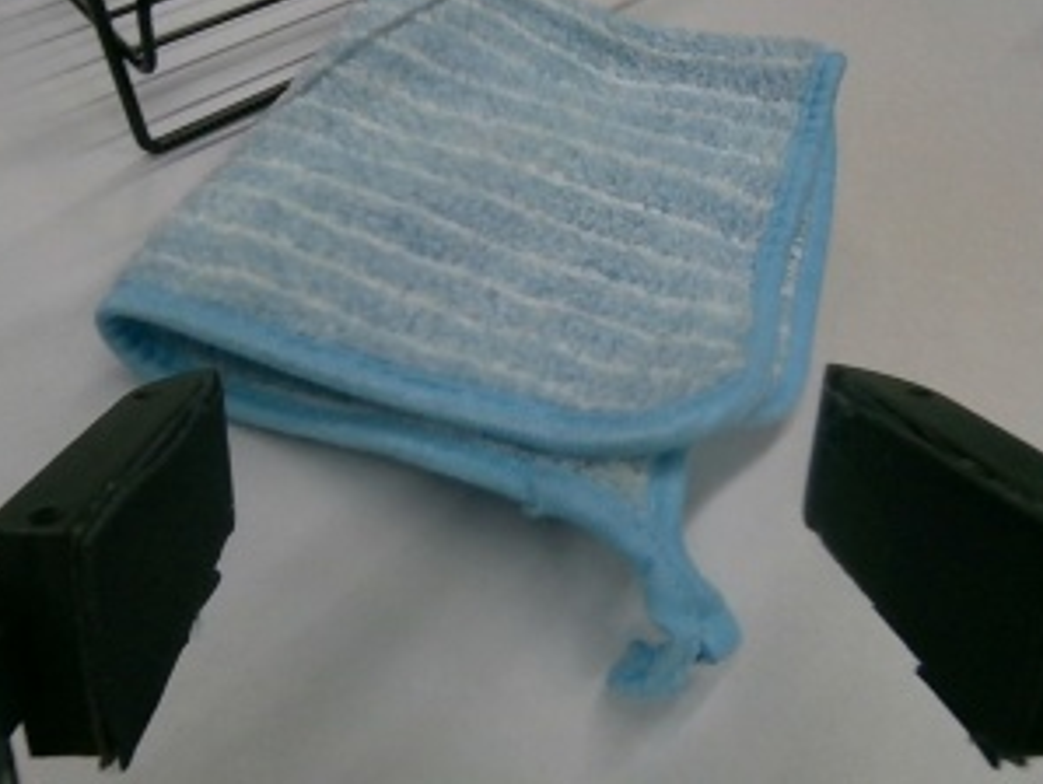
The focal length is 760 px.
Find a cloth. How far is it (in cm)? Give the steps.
Position in the image: (502, 243)
Edges: (295, 88), (790, 412)
Apparent span = √((790 - 295)² + (412 - 88)²) = 592 px
Real span ≈ 15.3 cm
Distance = focal length × real span / apparent span = 760 × 15.3 / 592 = 19.6 cm
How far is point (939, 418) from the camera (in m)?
0.079
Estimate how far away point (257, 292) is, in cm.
16.4
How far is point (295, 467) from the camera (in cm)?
16.9
